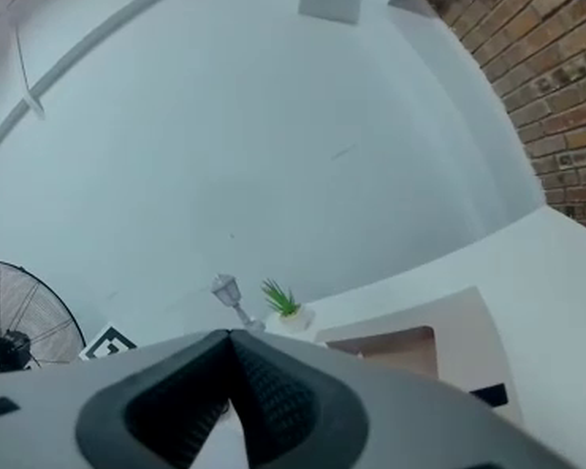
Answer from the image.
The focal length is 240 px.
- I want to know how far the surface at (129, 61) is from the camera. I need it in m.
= 0.663
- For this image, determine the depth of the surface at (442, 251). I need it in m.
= 0.840
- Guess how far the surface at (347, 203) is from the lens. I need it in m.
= 0.797
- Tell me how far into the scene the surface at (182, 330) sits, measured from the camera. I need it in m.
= 0.799
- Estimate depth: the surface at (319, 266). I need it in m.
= 0.809
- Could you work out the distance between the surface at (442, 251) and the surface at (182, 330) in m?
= 0.976
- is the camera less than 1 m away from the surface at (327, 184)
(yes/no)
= Yes
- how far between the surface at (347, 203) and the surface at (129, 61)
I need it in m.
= 1.025
